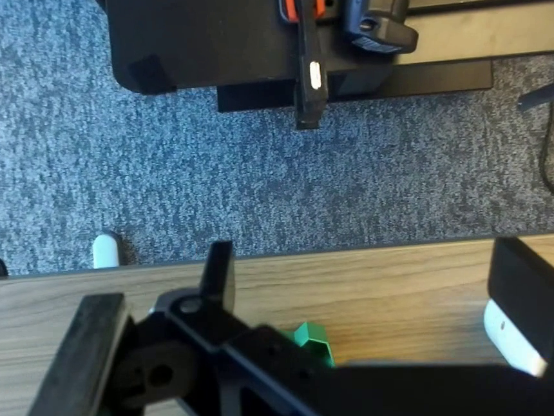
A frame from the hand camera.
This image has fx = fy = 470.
Judging from the image, how far is pixel (171,177) from pixel (183,226)?
[a] 4.8in
[b] 3.1in
Answer:
[a] 4.8in
Not the pixel distance, the real one: how far is pixel (371,307) from pixel (142,258)?
[a] 10.1in
[b] 18.5in
[c] 34.0in
Answer:
[c] 34.0in
Work out how far pixel (448,205) is from the camera's viewpoint.
[a] 14.5in
[b] 79.1in
[c] 45.0in
[d] 25.5in
Answer:
[c] 45.0in
What's the camera's distance to pixel (171,177)?
[a] 95.8in
[b] 204.8in
[c] 437.7in
[d] 44.8in
Answer:
[d] 44.8in
Let me check the distance from pixel (448,205) to pixel (229,226).
[a] 30.5in
[b] 20.9in
Answer:
[b] 20.9in
Could you check which is nearer to the camera, pixel (371,307) or pixel (183,226)?
[a] pixel (183,226)
[b] pixel (371,307)
Answer:
[b] pixel (371,307)
Along the viewing direction, how far away is pixel (142,258)?
[a] 45.5in
[b] 89.2in
Answer:
[a] 45.5in
i need the depth for pixel (359,55)
[a] 31.1in
[b] 67.5in
[c] 14.3in
Answer:
[c] 14.3in
